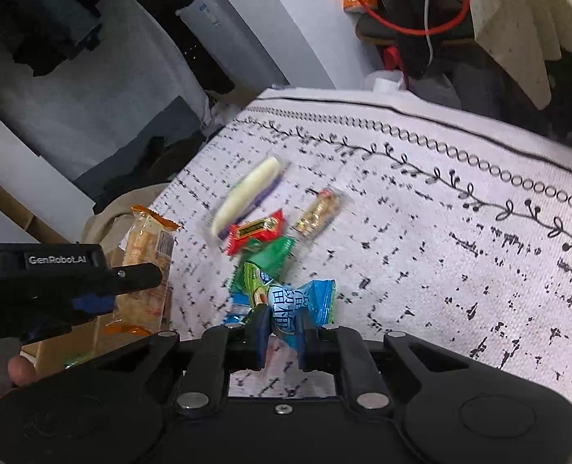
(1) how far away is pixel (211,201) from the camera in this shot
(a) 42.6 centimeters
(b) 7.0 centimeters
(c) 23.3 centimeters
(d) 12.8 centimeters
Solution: a
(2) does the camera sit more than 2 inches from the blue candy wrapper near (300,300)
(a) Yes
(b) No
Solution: a
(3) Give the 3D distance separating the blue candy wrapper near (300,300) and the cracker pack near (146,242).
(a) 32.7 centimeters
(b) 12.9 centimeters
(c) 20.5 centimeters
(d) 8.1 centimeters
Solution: b
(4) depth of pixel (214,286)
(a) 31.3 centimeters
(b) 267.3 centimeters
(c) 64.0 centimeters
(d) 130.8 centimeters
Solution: a
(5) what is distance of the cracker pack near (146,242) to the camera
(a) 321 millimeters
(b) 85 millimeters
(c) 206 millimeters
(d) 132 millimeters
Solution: c
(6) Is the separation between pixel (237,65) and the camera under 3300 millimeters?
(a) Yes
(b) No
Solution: a
